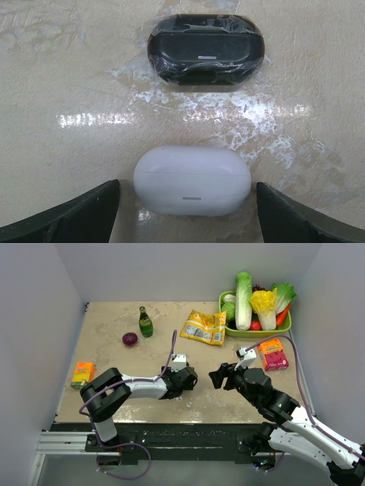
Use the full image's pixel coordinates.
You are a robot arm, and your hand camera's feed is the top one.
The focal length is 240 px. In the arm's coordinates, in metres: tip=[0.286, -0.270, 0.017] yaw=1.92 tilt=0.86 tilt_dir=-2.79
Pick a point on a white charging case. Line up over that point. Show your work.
White charging case: pixel (192, 180)
Going straight down, the gripper lands at: (187, 186)
Error right in the picture: about 0.004 m
Error up in the picture: about 0.007 m
Picture right, in the arm's axes = (cos(yaw), sin(yaw)) = (cos(1.92), sin(1.92)) = (-0.342, 0.940)
Picture up, in the arm's axes = (-sin(yaw), cos(yaw)) = (-0.940, -0.342)
Move = error right * picture right + error up * picture up = 0.004 * (-0.342, 0.940) + 0.007 * (-0.940, -0.342) = (-0.008, 0.001) m
New position = tip + move = (0.286, -0.270) + (-0.008, 0.001) = (0.278, -0.269) m
Distance to move = sqrt((-0.008)^2 + 0.001^2) = 0.008 m
Lined up before the move (within 0.02 m)? 0.008 < 0.02, so yes
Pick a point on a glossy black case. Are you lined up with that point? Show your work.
Glossy black case: pixel (206, 48)
Going straight down, the gripper lands at: (187, 186)
Error right in the picture: about 0.010 m
Error up in the picture: about 0.077 m
Picture right, in the arm's axes = (cos(yaw), sin(yaw)) = (cos(1.92), sin(1.92)) = (-0.342, 0.940)
Picture up, in the arm's axes = (-sin(yaw), cos(yaw)) = (-0.940, -0.342)
Move = error right * picture right + error up * picture up = 0.010 * (-0.342, 0.940) + 0.077 * (-0.940, -0.342) = (-0.076, -0.017) m
New position = tip + move = (0.286, -0.270) + (-0.076, -0.017) = (0.210, -0.287) m
Distance to move = sqrt((-0.076)^2 + (-0.017)^2) = 0.078 m
Lined up (within 0.02 m)? 0.078 >= 0.02, so no
